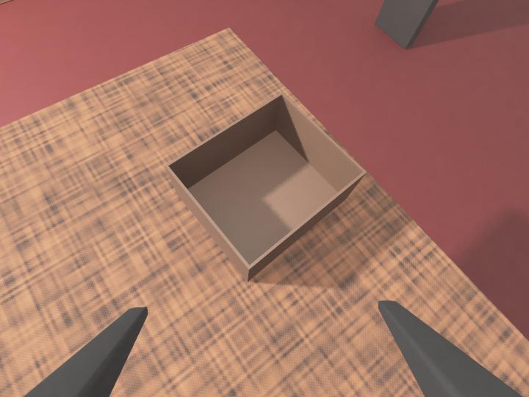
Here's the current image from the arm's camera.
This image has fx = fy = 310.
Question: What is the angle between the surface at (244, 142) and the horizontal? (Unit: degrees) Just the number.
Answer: 90

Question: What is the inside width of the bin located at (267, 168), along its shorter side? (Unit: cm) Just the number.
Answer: 8.7

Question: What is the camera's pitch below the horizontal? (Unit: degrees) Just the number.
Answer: 66

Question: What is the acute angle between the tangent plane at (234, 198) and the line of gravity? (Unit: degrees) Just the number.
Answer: 90

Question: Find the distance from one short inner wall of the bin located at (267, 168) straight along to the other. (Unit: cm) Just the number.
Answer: 10.3

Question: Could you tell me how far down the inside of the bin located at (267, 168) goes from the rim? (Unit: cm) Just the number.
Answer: 4.6

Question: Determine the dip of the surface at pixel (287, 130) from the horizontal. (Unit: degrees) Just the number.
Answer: 90

